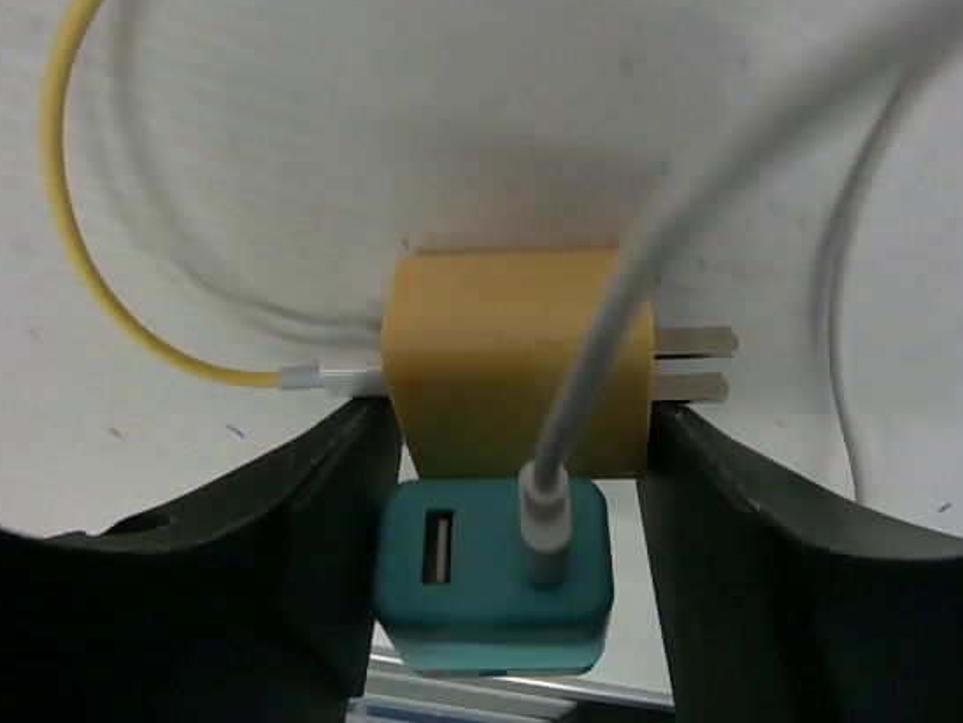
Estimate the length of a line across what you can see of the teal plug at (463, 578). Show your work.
Physical span ≈ 3.7 cm
Endpoints: (376, 578), (613, 578)
Span in the image = 613 - 376 = 237 px
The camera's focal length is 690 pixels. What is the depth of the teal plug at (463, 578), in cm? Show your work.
Depth = focal length · physical span / span in the image = 690 · 3.7 / 237 = 10.8 cm
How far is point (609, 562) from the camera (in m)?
0.111
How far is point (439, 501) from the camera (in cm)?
11.7
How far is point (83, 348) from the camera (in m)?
0.147
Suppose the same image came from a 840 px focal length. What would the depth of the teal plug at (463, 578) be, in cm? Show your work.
Depth = focal length · physical span / span in the image = 840 · 3.7 / 237 = 13.1 cm
